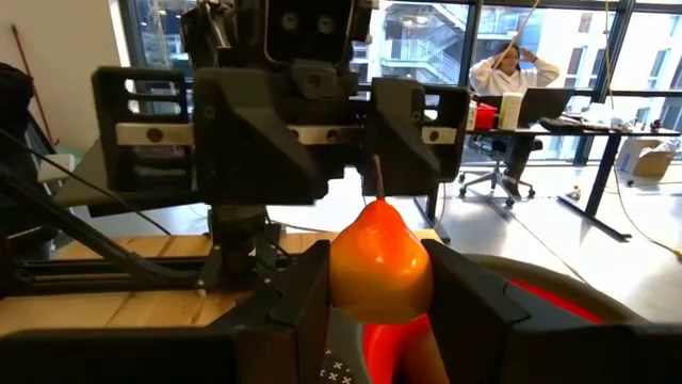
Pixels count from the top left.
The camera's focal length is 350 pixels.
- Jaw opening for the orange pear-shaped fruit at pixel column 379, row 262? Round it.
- 3 cm.
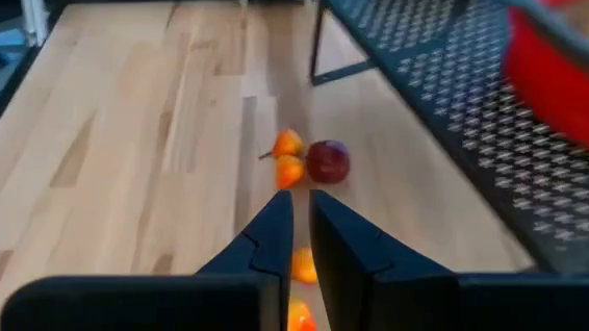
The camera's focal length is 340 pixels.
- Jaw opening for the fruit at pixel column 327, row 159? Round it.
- 4 cm.
